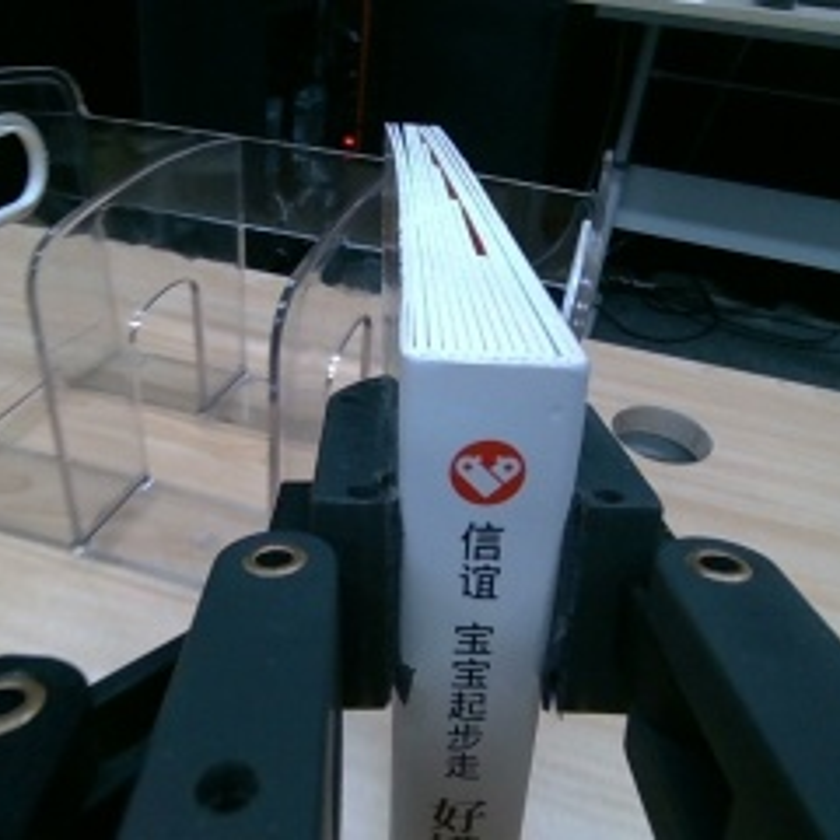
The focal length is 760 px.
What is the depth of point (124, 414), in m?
0.293
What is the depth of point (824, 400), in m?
0.420
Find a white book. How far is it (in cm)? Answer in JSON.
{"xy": [491, 362], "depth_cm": 7.0}
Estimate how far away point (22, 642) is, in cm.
25.9
